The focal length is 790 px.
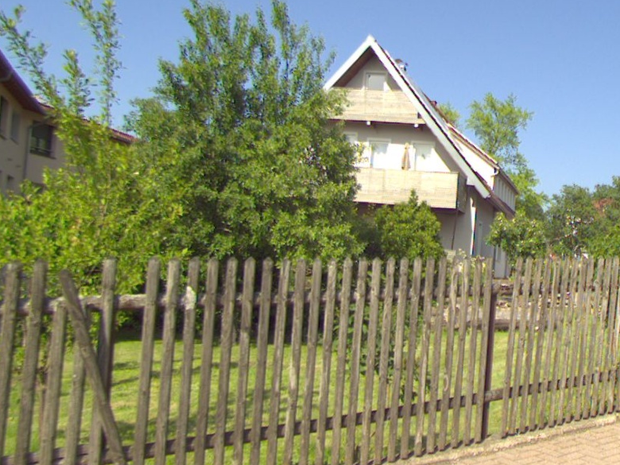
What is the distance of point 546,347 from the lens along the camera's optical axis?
5398 mm

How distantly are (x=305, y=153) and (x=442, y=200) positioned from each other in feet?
45.8

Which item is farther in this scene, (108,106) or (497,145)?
(497,145)

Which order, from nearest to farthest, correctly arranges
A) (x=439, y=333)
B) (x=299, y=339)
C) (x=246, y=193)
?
(x=299, y=339), (x=439, y=333), (x=246, y=193)

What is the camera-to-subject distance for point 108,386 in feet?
35.1

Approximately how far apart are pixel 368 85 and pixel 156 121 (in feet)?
71.3

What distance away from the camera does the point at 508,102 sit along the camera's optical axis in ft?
226

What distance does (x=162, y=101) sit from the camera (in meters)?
19.4

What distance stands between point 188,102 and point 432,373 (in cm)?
851

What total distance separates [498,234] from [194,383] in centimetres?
2353

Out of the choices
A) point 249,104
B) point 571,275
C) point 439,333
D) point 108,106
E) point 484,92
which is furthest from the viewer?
point 484,92

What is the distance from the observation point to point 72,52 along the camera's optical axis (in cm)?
690

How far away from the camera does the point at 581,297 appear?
5.57 m

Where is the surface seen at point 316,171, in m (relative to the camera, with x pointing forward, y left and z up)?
(19.70, -0.24, 1.44)

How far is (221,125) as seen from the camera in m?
19.4

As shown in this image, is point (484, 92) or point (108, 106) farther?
point (484, 92)

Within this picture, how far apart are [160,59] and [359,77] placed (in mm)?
20168

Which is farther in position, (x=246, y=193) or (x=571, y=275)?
(x=246, y=193)

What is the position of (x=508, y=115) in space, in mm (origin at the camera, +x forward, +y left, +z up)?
(71418, -18434, 10500)

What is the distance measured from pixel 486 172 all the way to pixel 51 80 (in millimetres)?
34897

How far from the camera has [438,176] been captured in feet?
103

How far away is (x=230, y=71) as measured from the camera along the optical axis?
1835cm

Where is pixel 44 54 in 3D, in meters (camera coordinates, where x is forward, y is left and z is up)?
(6.41, 1.92, 1.28)
